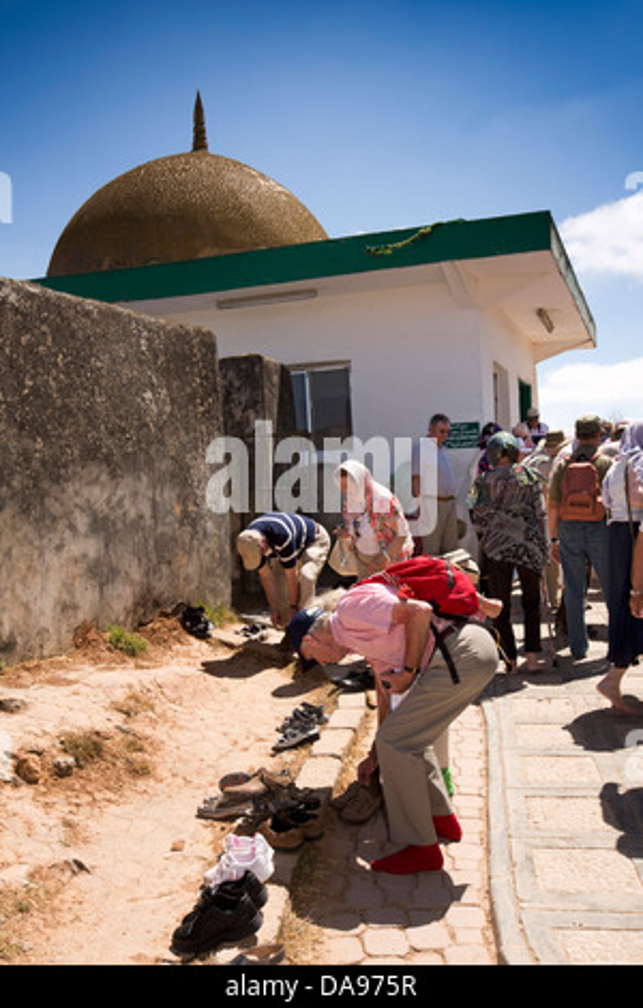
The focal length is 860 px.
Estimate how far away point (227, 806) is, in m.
4.562
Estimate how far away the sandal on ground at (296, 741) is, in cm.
556.6
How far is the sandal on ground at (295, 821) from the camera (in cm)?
418.4
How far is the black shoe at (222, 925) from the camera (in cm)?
329.1
